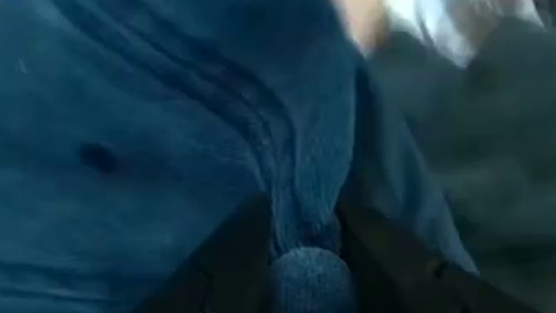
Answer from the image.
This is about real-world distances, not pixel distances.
**What's the spatial distance between the point at <180, 305> and the point at <320, 272>?**
3.0 centimetres.

**How far from the camera would you say the point at <180, 305> is?**
6.2 centimetres.

**Find the difference in distance from the camera, the point at <373, 25> versus the point at <267, 232>.**
36.1 centimetres.

